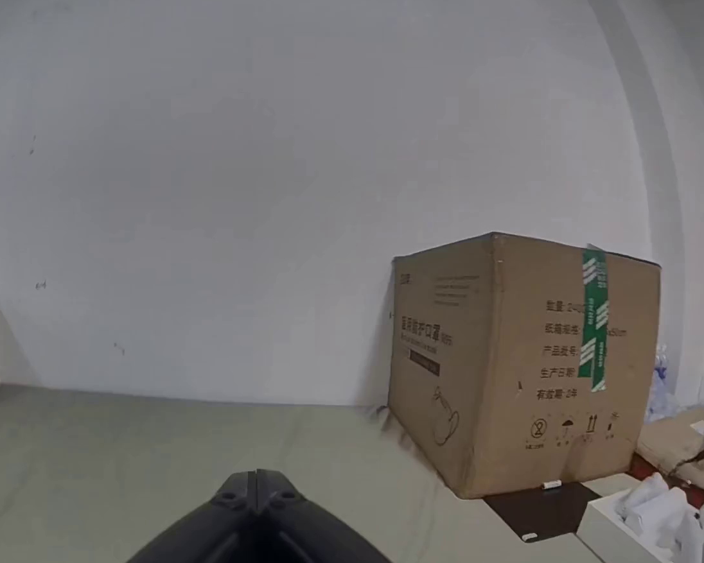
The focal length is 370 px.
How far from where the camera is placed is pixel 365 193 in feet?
4.015

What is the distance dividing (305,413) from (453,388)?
504mm

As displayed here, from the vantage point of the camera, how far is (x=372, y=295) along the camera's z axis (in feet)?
4.000

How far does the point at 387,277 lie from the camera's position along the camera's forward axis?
4.039 ft

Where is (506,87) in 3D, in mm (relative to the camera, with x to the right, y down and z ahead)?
(692, -810, 1361)

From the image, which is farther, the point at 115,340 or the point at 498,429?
the point at 115,340

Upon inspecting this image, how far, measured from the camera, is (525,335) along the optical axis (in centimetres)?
63.6

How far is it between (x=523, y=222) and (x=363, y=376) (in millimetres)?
844

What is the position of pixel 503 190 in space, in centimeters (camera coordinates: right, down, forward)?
(58.6, -34.8, 132.4)

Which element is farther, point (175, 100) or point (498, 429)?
point (175, 100)

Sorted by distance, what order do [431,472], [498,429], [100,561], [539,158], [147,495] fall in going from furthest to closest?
[539,158], [431,472], [498,429], [147,495], [100,561]

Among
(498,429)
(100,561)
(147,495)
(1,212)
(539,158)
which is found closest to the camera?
(100,561)

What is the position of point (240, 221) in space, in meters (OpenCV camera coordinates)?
(-0.354, -0.202, 1.139)

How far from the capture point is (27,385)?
37.16 inches

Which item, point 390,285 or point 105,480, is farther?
point 390,285

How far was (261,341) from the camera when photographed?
3.746 ft

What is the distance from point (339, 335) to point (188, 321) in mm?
501

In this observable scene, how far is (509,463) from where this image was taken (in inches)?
24.86

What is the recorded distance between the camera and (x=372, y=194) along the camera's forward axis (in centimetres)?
122.7

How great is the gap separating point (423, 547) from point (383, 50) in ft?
4.965

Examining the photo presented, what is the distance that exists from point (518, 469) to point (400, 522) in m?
0.277

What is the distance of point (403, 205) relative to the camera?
124.6cm

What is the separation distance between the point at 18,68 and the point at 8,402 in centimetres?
144.5
